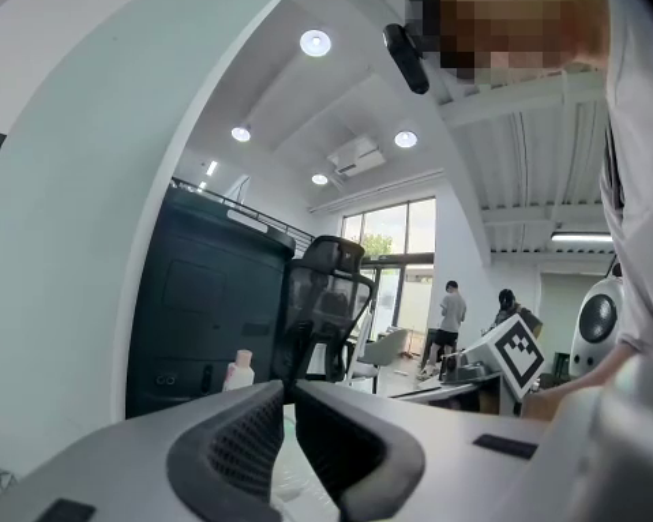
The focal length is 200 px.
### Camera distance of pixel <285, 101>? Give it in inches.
About 150.9 in.

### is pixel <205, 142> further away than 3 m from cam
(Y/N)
Y.

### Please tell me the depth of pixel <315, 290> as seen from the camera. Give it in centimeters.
About 92.0 cm.

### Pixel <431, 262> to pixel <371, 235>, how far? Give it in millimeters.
About 1981 mm.

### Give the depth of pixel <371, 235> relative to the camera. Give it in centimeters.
About 630.3 cm.

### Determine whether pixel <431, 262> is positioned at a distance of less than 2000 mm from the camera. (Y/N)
N.

